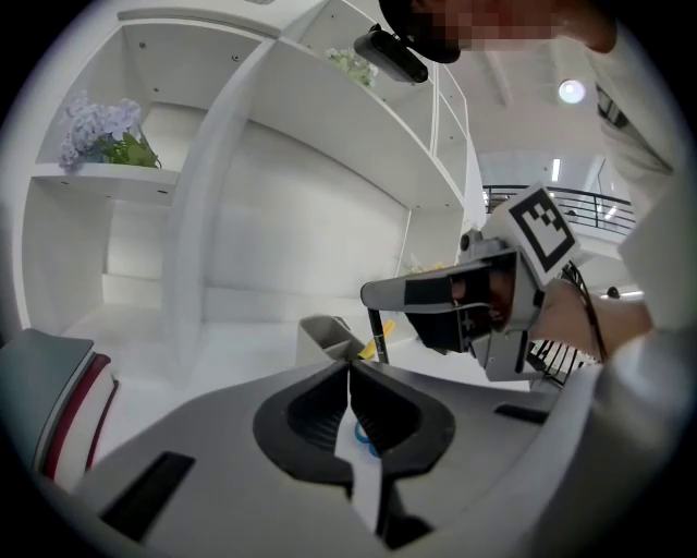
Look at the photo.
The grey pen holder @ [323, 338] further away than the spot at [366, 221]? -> nope
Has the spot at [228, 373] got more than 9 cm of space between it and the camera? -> yep
